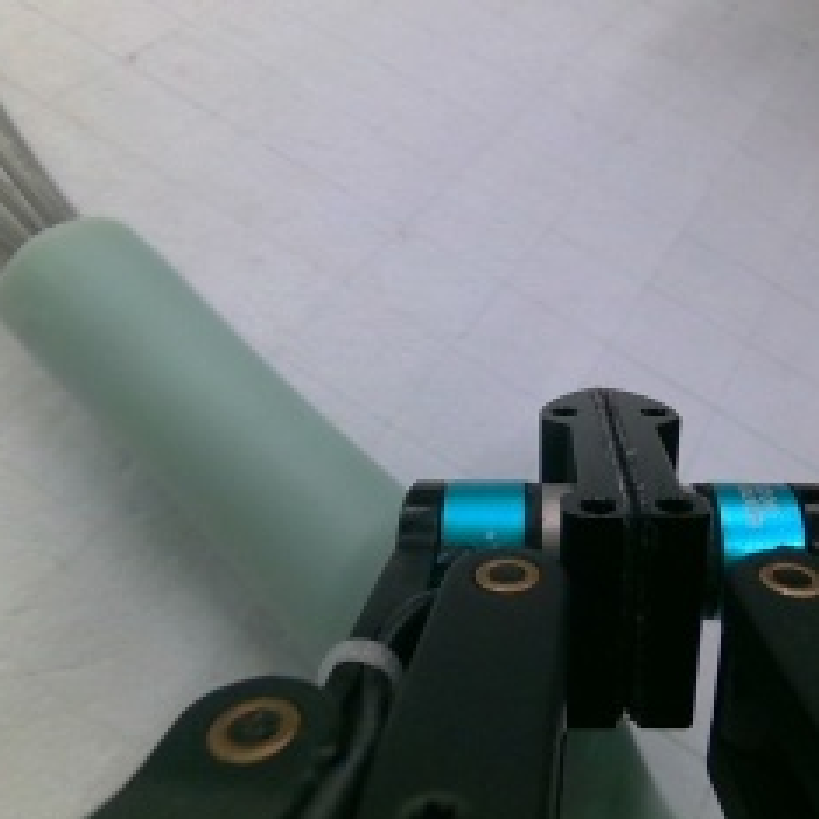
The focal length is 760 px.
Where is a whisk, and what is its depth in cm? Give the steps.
Position in the image: (278, 484)
Opposite edges: (32, 351), (146, 242)
Apparent size = √((146 − 32)² + (351 − 242)²) = 158 px
Actual size ≈ 2.0 cm
Depth = focal length × actual size / apparent size = 760 × 2.0 / 158 = 9.6 cm
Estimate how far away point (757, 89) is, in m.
0.21
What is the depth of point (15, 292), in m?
0.09
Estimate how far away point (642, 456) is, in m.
0.09
